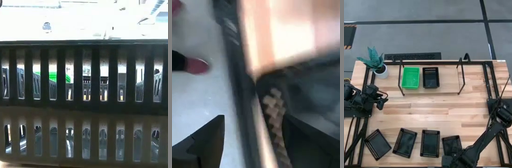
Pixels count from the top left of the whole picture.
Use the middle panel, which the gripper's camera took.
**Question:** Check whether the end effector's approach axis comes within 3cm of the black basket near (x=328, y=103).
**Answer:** no

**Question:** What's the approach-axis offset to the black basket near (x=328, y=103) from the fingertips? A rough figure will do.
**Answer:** approximately 4cm

